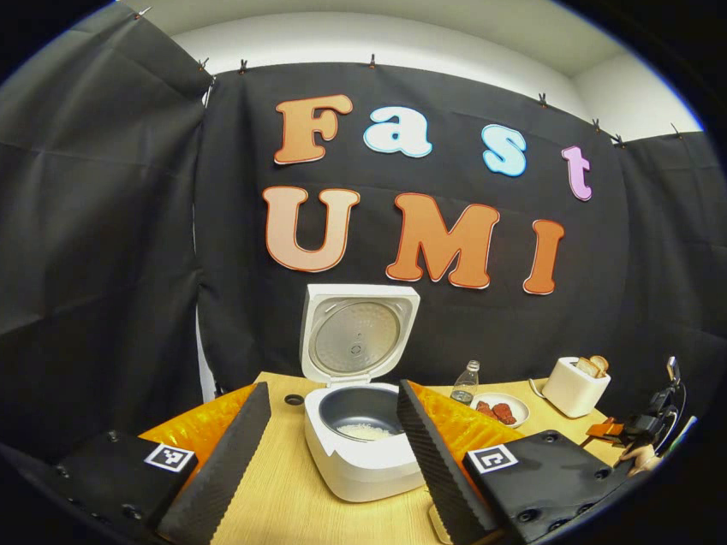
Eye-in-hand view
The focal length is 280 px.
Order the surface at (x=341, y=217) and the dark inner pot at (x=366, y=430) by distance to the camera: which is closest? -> the dark inner pot at (x=366, y=430)
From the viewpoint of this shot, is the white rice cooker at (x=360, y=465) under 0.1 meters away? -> nope
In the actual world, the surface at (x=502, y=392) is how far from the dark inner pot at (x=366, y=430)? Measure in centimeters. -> about 55.6 centimeters
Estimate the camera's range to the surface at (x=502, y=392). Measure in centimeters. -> about 82.7 centimeters
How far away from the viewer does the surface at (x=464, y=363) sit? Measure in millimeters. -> about 901 millimeters
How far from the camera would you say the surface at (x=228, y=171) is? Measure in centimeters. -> about 88.7 centimeters
